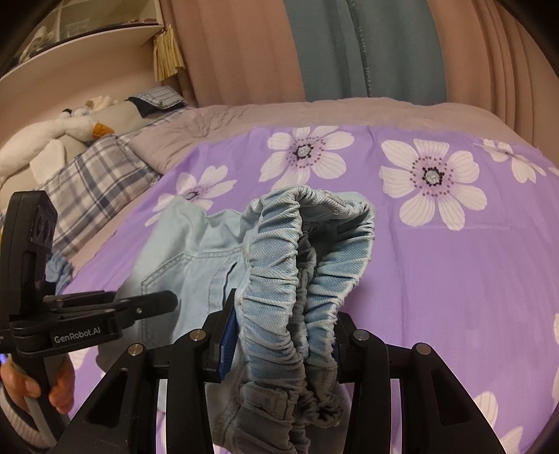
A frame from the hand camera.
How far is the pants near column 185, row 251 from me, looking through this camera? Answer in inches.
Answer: 7.6 inches
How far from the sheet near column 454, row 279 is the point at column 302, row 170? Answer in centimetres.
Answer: 36.8 centimetres
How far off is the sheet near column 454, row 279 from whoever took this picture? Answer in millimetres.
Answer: 196 millimetres
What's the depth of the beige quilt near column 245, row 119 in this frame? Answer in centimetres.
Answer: 95.6 centimetres
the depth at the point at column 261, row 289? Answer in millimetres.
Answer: 77 millimetres
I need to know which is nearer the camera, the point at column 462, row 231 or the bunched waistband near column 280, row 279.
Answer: the bunched waistband near column 280, row 279
